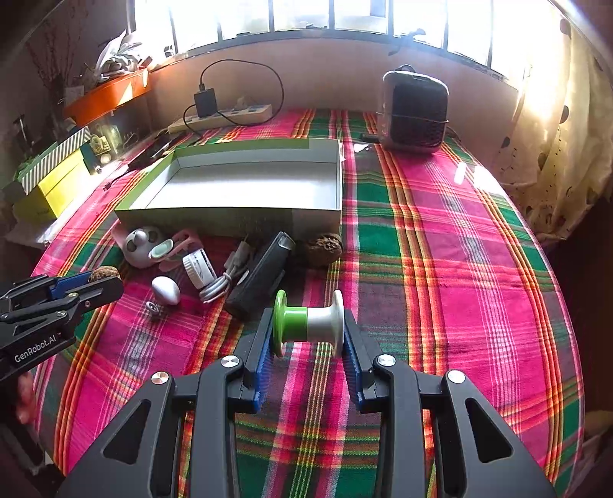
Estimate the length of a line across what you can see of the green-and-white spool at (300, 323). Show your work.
Physical span ≈ 3.1 cm
Endpoints: (272, 323), (343, 323)
Span in pixels = 343 − 272 = 71 px
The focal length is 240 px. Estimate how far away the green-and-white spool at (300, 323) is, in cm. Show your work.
Depth = focal length × physical span ÷ span in pixels = 240 × 3.1 ÷ 71 = 10.5 cm
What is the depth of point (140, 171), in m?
0.336
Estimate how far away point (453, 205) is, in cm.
23.7
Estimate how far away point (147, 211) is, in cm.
19.1
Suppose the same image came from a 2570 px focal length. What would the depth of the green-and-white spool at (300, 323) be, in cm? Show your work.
Depth = focal length × physical span ÷ span in pixels = 2570 × 3.1 ÷ 71 = 112.2 cm
